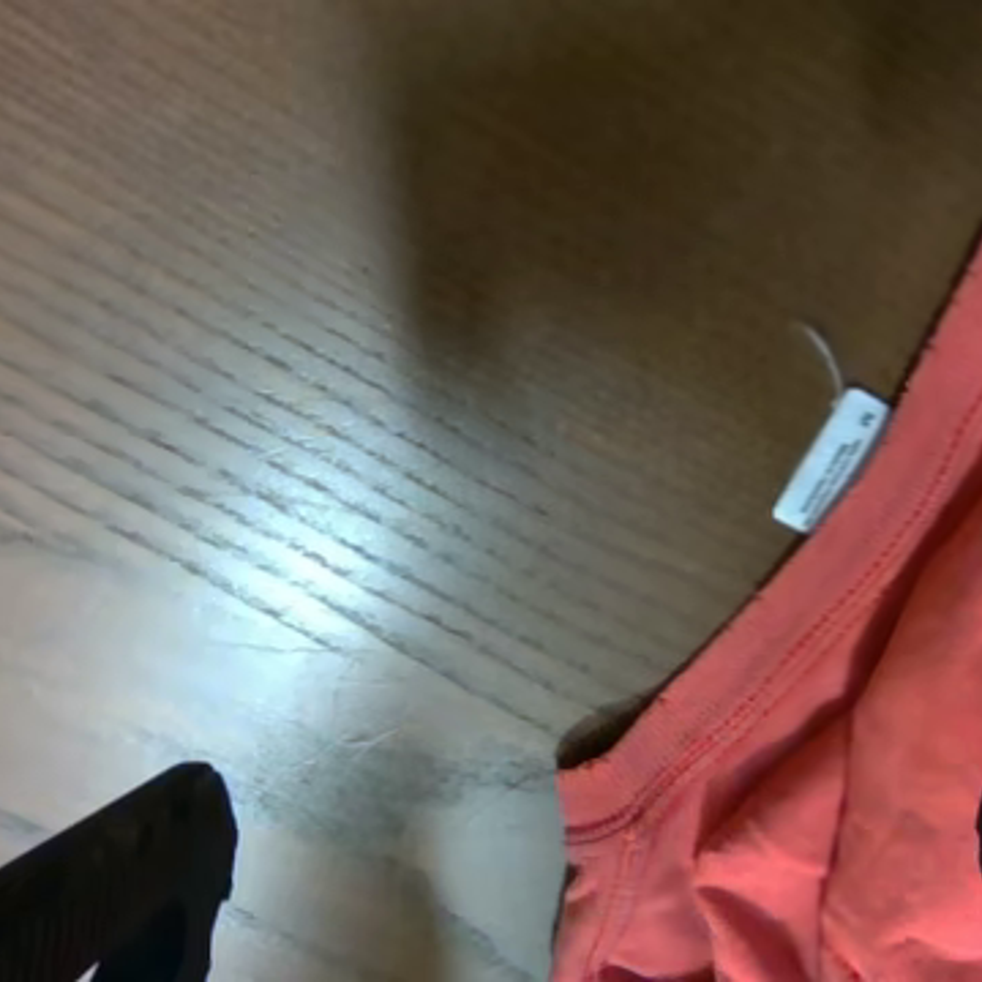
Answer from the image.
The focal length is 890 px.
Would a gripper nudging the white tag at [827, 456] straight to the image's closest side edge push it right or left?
right
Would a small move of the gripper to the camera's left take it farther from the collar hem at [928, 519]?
yes
